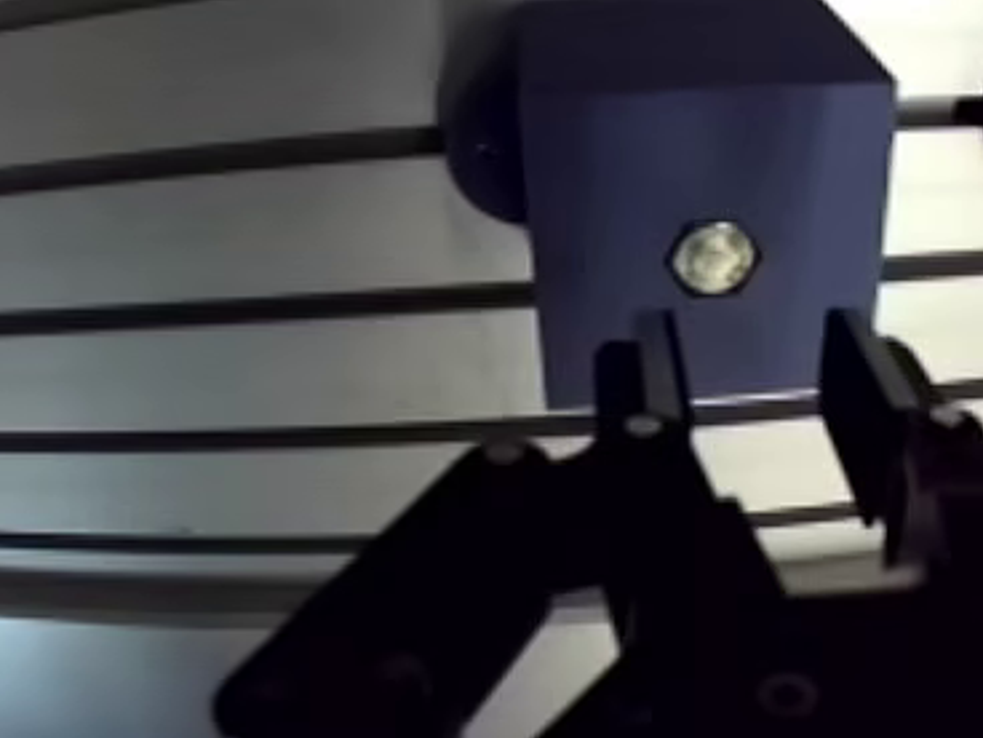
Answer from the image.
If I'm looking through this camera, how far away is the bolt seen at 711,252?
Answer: Roughly 208 mm from the viewpoint.
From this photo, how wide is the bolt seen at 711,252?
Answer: Around 16 mm across.
